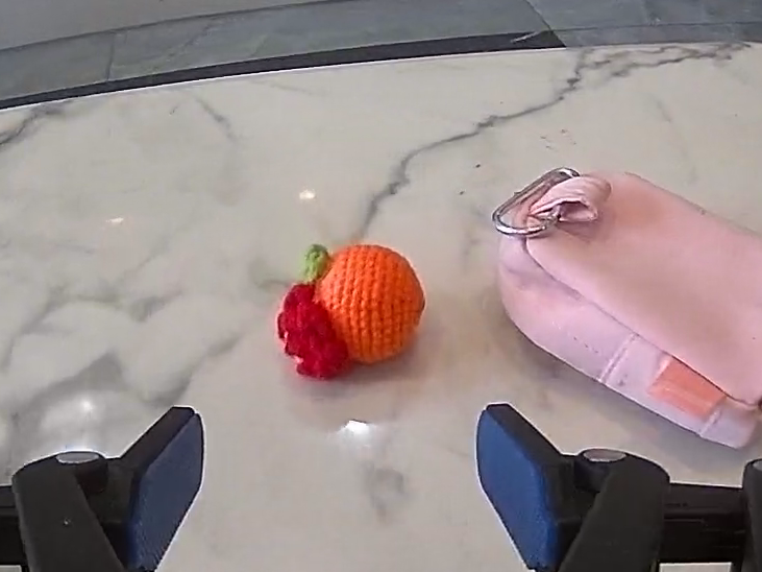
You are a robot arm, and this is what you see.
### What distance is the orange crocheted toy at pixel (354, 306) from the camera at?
273 mm

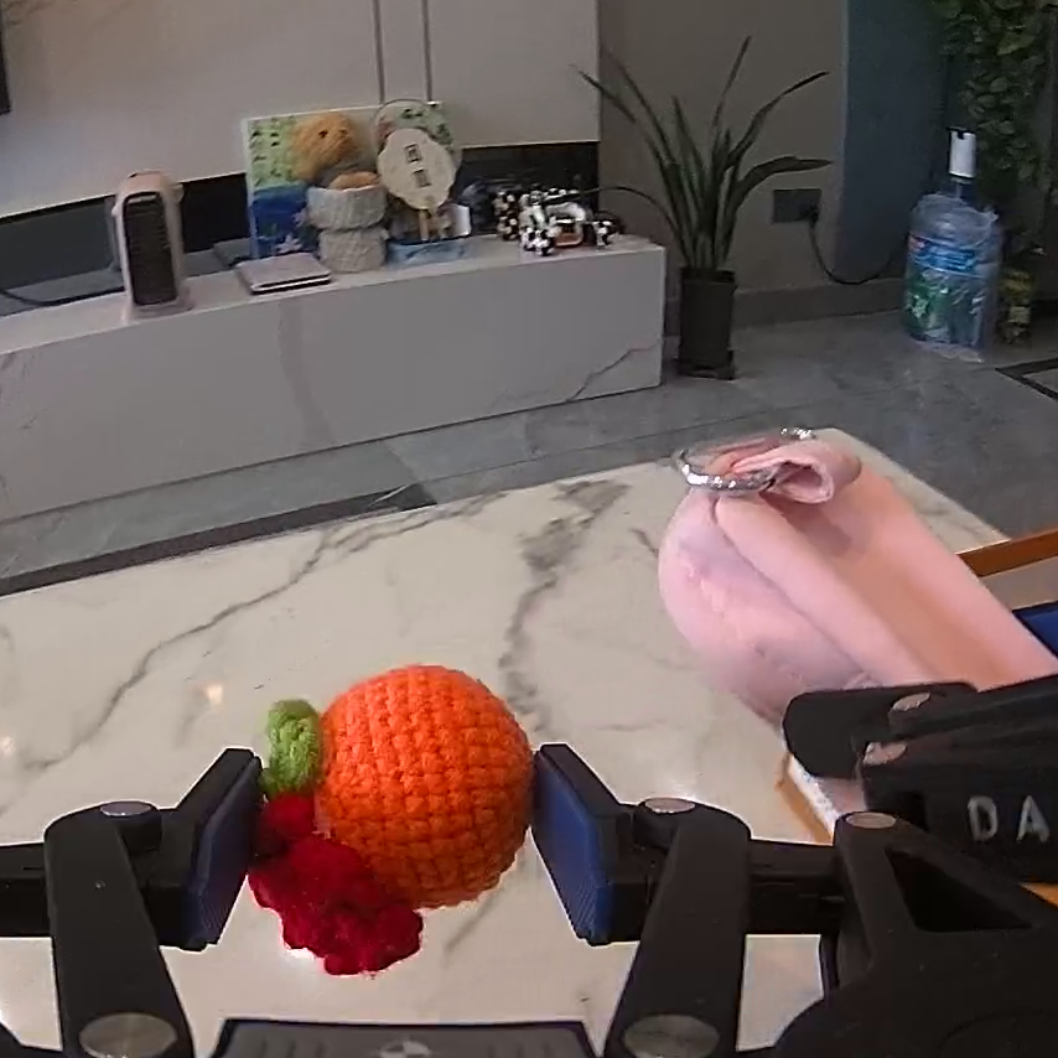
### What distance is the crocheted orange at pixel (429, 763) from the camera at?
135 mm

